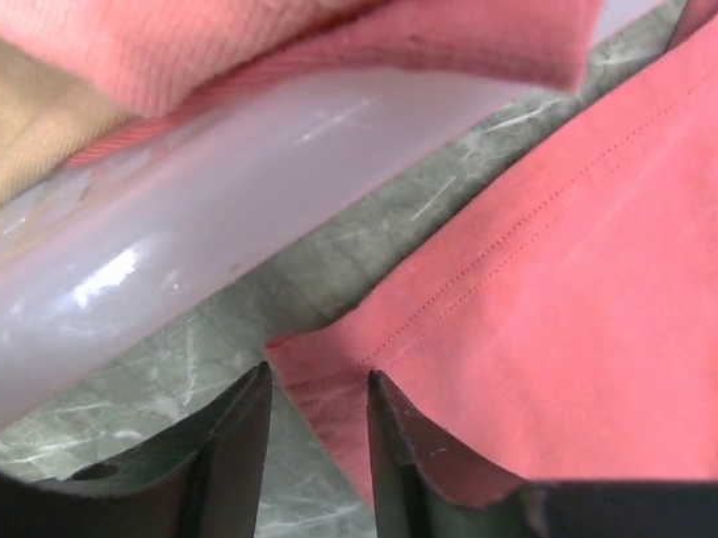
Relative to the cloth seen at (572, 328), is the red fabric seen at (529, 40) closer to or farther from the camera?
Closer.
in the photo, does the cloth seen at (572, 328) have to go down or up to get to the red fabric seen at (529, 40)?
Up.
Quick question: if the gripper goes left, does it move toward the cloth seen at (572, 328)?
No.
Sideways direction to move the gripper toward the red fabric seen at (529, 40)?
Right.
